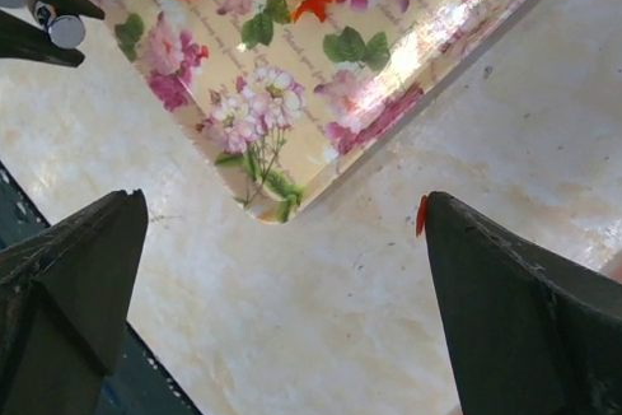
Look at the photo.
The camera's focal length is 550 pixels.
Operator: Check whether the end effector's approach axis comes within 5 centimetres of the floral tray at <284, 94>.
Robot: No
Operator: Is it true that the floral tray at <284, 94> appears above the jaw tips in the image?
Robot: Yes
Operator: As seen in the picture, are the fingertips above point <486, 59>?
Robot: No
